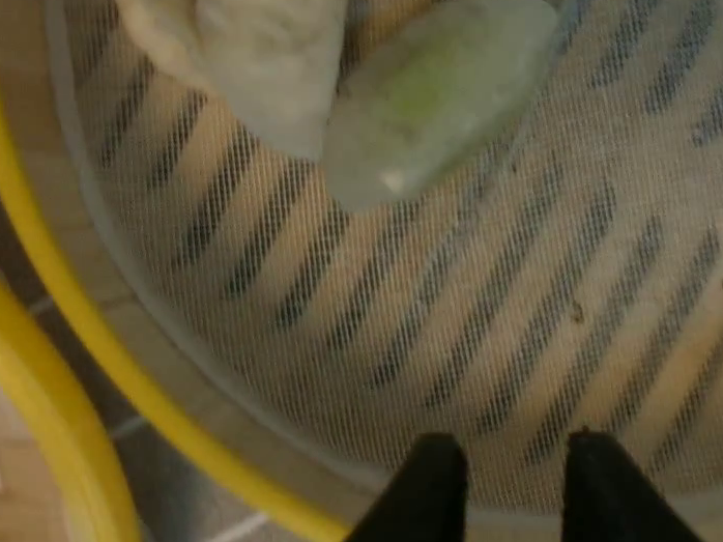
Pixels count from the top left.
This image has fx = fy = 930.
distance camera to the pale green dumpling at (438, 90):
20 centimetres.
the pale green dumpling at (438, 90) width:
3 centimetres.
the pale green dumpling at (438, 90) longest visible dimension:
6 centimetres.
